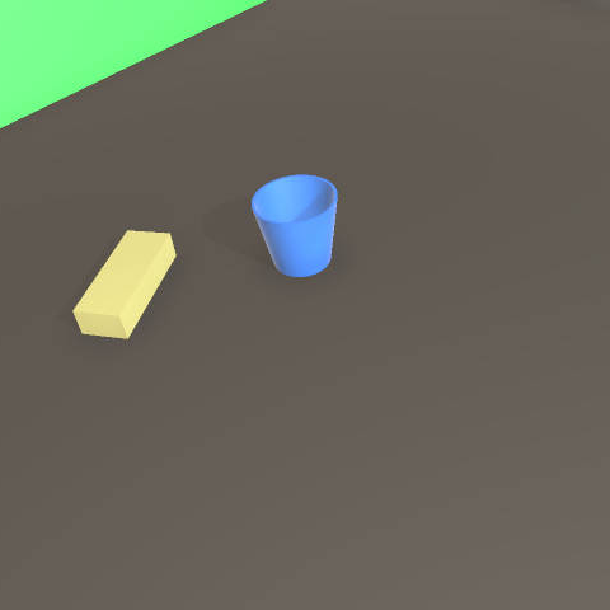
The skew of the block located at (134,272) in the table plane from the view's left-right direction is 76 deg.
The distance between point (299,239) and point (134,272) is 180 mm.
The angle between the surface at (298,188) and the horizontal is 80 deg.
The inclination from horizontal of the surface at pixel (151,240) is 0 deg.
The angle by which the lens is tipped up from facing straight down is 48 deg.
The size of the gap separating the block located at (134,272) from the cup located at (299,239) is 110 mm.
